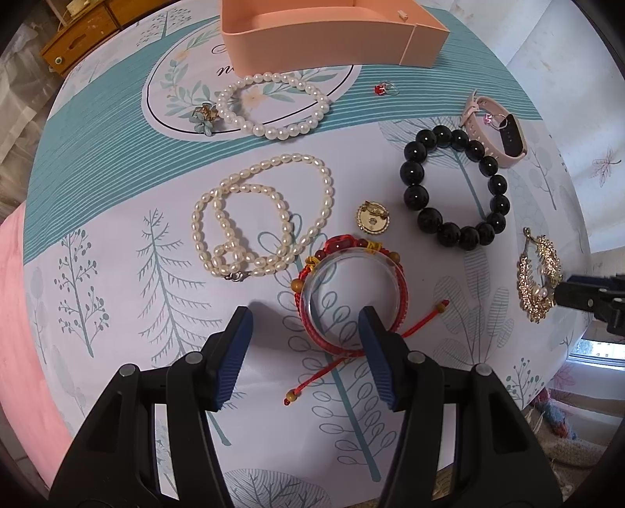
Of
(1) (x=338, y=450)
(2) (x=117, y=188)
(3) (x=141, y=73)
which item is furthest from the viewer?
(3) (x=141, y=73)

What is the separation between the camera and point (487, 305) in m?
0.126

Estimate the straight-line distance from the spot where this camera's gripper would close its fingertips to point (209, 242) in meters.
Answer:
0.067

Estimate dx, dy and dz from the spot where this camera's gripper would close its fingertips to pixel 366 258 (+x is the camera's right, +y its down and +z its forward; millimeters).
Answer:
(34, -28, 0)

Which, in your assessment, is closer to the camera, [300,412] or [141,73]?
[300,412]

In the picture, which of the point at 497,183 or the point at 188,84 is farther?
the point at 188,84

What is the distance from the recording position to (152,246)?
0.132 meters

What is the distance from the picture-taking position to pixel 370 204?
13.0 centimetres

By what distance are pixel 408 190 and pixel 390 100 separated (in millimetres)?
80

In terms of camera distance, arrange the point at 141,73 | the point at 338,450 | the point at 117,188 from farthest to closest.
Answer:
the point at 141,73 > the point at 117,188 > the point at 338,450

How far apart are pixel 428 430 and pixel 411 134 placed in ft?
0.546

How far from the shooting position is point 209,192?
133 mm

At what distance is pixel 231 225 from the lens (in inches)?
5.26

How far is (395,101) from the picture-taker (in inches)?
5.83

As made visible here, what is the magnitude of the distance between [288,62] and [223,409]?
9.59 inches

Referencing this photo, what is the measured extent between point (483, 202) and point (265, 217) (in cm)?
15.1

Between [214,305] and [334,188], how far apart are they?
0.316ft

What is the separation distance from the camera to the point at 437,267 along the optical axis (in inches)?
5.11

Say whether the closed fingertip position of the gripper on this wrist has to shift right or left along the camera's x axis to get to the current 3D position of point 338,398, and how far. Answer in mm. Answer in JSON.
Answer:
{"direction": "right", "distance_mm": 19}

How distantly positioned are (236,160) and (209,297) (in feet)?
0.278

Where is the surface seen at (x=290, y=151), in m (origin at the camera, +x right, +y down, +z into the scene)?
(-0.010, -0.058, 0.141)

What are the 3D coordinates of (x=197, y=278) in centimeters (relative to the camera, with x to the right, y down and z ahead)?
(-6.4, 1.9, 12.9)

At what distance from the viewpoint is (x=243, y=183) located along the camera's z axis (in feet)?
0.450

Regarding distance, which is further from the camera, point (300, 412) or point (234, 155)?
point (234, 155)

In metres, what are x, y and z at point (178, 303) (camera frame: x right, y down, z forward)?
(-0.077, 0.035, 0.127)

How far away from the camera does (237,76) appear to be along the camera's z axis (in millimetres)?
152

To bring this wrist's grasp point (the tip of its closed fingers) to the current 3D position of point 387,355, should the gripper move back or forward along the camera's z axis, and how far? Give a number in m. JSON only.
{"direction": "back", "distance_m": 0.054}
